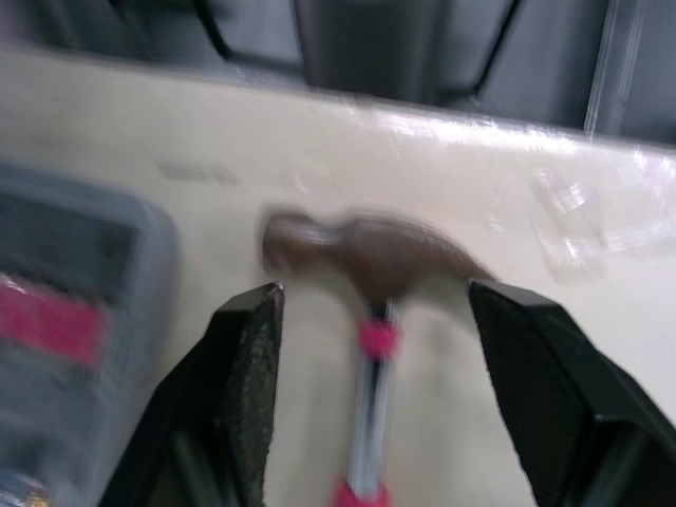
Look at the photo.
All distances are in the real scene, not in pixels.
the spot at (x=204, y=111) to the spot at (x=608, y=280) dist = 136 millimetres
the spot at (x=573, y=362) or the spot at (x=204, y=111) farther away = the spot at (x=204, y=111)
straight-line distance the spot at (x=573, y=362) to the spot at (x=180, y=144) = 125 millimetres
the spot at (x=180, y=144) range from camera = 135 millimetres
